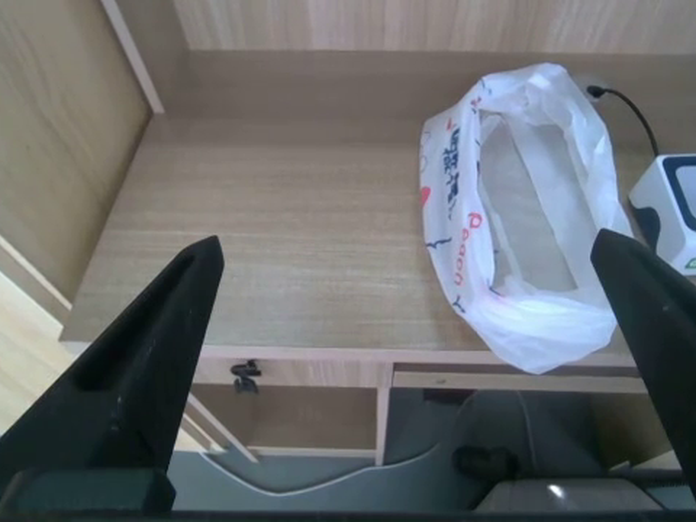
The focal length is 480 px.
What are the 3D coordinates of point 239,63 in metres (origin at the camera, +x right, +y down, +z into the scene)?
(-0.150, -0.271, 0.669)

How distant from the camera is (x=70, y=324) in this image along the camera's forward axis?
445 mm

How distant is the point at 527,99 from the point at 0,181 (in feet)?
1.707

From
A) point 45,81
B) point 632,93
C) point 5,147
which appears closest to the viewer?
point 5,147

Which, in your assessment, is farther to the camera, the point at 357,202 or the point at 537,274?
the point at 357,202

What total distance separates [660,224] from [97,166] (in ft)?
1.891

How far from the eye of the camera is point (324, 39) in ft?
2.185

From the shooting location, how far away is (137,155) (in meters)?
0.566

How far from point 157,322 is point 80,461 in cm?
3.2

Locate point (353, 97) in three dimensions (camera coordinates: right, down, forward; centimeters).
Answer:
(0.5, -20.8, 62.1)

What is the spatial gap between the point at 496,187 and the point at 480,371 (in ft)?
0.656

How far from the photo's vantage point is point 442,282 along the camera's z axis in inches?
16.60

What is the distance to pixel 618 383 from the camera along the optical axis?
19.99 inches

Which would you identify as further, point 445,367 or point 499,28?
point 499,28

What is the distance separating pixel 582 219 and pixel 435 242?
161mm

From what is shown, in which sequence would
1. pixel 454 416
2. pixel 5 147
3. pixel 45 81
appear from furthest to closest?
pixel 454 416 → pixel 45 81 → pixel 5 147

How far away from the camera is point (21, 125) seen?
41.5cm

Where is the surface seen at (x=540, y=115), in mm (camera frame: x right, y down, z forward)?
(220, -167, 553)

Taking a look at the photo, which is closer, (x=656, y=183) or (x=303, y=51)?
(x=656, y=183)

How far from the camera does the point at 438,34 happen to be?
65.0cm

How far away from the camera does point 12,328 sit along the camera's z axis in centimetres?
51.4

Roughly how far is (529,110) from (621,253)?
0.494 m

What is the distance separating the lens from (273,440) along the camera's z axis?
36.45 inches
